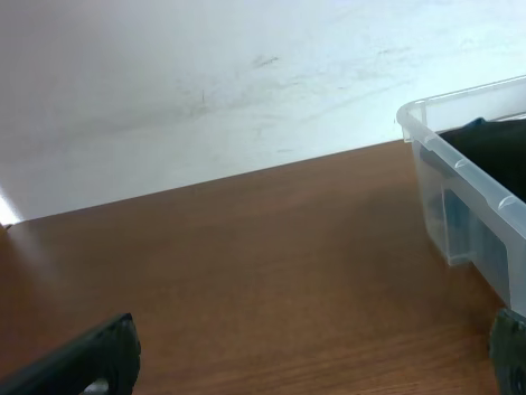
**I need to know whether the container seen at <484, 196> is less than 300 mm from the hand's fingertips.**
yes

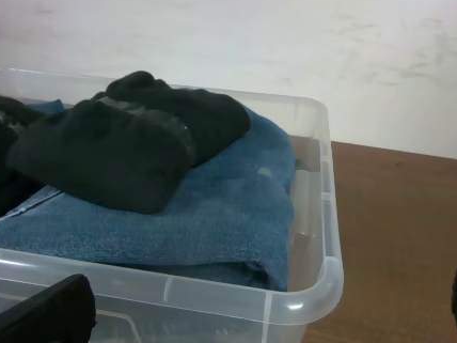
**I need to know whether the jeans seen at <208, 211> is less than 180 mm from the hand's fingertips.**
yes

